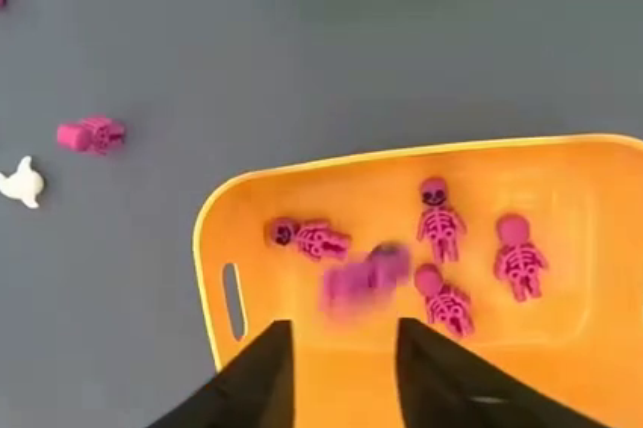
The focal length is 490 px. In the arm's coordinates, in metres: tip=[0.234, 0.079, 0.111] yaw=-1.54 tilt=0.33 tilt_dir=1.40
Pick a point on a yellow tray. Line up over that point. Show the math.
Yellow tray: pixel (451, 148)
Where the gripper would land: (404, 240)
Gap right in the image ≈ 0.017 m
Gap up in the image ≈ 0.040 m
Image right, in the arm's axes = (cos(yaw), sin(yaw)) = (cos(-1.54), sin(-1.54)) = (0.031, -1.000)
Image up, in the arm's axes = (-sin(yaw), cos(yaw)) = (1.000, 0.031)
Move = gap right × image right + gap up × image up = 0.017 × (0.031, -1.000) + 0.040 × (1.000, 0.031) = (0.041, -0.016) m
Target = tip + move = (0.234, 0.079) + (0.041, -0.016) = (0.275, 0.063) m
Length of the move = √(0.041² + (-0.016)²) = 0.044 m
Already lined up (within 0.02 m)? 0.044 ≥ 0.02, so no
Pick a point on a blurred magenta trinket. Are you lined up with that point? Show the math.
Blurred magenta trinket: pixel (362, 280)
Where the gripper would land: (404, 240)
Gap right in the image ≈ -0.018 m
Gap up in the image ≈ -0.019 m
Image right, in the arm's axes = (cos(yaw), sin(yaw)) = (cos(-1.54), sin(-1.54)) = (0.031, -1.000)
Image up, in the arm's axes = (-sin(yaw), cos(yaw)) = (1.000, 0.031)
Move = gap right × image right + gap up × image up = -0.018 × (0.031, -1.000) + (-0.019) × (1.000, 0.031) = (-0.020, 0.017) m
Target = tip + move = (0.234, 0.079) + (-0.020, 0.017) = (0.214, 0.096) m
Length of the move = √((-0.020)² + 0.017²) = 0.026 m
Lined up (within 0.02 m)? 0.026 ≥ 0.02, so no
